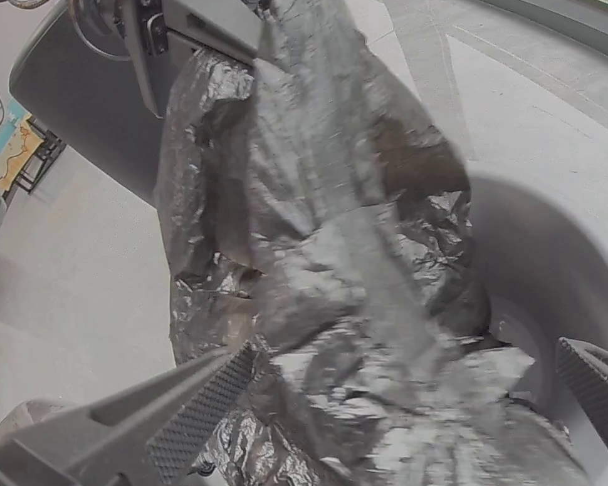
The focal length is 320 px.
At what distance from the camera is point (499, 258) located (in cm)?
20.0

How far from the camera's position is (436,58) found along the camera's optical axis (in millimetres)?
540

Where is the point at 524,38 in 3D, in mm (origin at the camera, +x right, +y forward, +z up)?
(400, 434, 382)

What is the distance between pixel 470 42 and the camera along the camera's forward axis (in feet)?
1.664

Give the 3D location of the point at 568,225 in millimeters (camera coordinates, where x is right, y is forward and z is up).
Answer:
(129, 126, 4)

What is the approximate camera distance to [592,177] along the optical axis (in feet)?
0.961

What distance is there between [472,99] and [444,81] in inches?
3.15

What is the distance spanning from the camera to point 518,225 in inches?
6.40

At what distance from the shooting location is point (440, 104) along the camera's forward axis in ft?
1.587

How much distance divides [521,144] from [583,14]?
310 mm

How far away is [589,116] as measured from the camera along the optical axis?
31.7 centimetres

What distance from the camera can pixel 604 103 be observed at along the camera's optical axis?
0.306 metres

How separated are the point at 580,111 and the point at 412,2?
0.606m

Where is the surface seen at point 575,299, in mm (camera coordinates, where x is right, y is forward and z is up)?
(146, 140, -39)

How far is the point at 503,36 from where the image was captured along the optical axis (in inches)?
18.34
